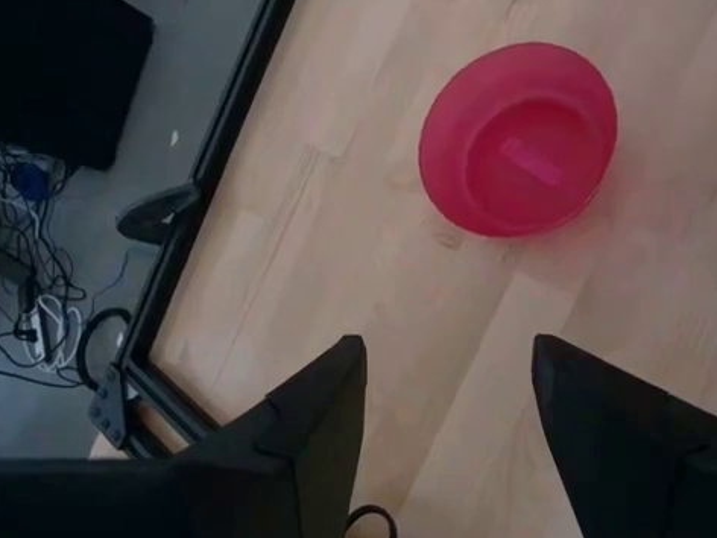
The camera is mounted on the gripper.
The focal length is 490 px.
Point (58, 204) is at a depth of 2.2 meters.
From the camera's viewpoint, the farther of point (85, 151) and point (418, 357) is point (85, 151).
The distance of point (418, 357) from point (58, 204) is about 2.3 meters.
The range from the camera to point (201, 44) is 1.8 meters.
